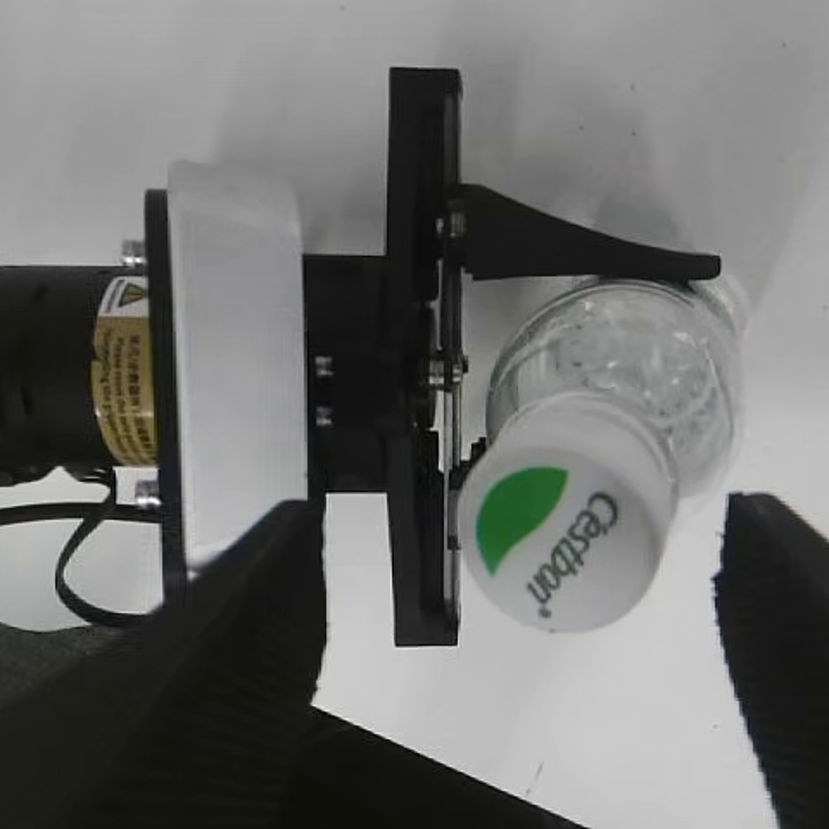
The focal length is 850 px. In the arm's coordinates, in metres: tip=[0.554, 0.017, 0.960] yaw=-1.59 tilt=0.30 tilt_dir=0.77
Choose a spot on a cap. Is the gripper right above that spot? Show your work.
Cap: at (563, 527)
Spot straight below the gripper: (534, 540)
Error right in the image ≈ 0.004 m
Error up in the image ≈ 0.003 m
Image right, in the arm's axes = (cos(yaw), sin(yaw)) = (cos(-1.59), sin(-1.59)) = (-0.019, -1.000)
Image up, in the arm's axes = (-sin(yaw), cos(yaw)) = (1.000, -0.019)
Move = error right × image right + error up × image up = 0.004 × (-0.019, -1.000) + 0.003 × (1.000, -0.019) = (0.003, -0.004) m
Target = tip + move = (0.554, 0.017) + (0.003, -0.004) = (0.557, 0.013) m
Length of the move = √(0.003² + (-0.004)²) = 0.005 m
Lined up (within 0.02 m)? 0.005 < 0.02, so yes
